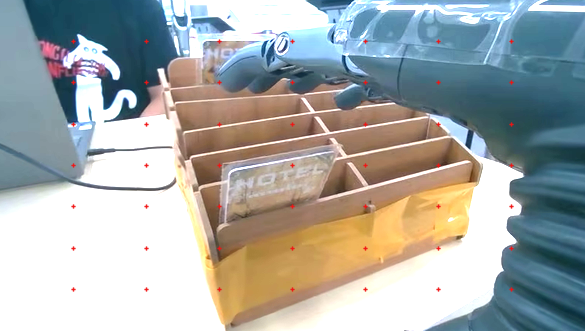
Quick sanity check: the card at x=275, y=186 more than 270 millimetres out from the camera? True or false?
False.
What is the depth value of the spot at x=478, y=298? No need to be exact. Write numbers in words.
Two hundred fifteen millimetres.
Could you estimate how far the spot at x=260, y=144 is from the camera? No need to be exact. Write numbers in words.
Two hundred nine millimetres.
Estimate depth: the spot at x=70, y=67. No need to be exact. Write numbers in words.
Eight hundred fifty-five millimetres.
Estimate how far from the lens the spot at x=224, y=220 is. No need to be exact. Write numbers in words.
One hundred sixty-four millimetres.
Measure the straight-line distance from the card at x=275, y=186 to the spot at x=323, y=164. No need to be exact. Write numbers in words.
Twenty-seven millimetres.
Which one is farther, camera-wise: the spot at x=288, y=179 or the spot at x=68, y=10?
The spot at x=68, y=10.
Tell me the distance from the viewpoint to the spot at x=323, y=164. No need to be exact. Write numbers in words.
One hundred sixty-three millimetres.
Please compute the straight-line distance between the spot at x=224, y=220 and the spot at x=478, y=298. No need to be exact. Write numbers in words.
One hundred eighty-two millimetres.
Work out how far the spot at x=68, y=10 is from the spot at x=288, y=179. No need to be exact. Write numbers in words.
Nine hundred fifty-eight millimetres.
